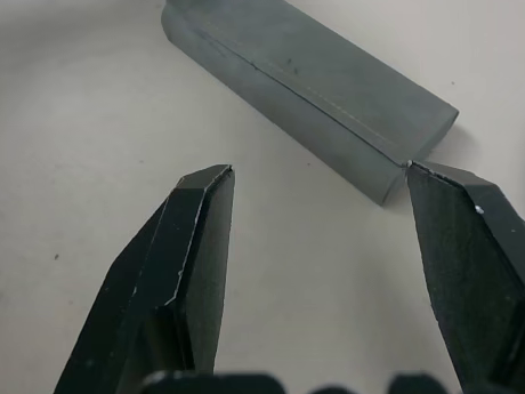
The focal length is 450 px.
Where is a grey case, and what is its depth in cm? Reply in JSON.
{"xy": [361, 115], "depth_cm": 19.2}
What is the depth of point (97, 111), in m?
0.218
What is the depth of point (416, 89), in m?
0.202
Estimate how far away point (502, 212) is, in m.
0.072
